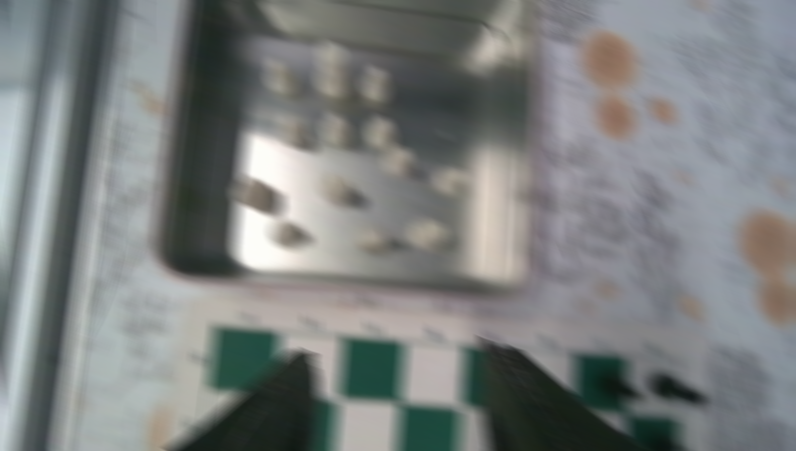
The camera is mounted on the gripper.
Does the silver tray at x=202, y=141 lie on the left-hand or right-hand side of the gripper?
left
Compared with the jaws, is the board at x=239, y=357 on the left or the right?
left
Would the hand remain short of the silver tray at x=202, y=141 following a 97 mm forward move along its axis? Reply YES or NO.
YES
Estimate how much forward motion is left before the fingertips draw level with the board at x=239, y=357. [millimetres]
about 104 mm
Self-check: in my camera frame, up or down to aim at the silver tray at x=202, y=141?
up
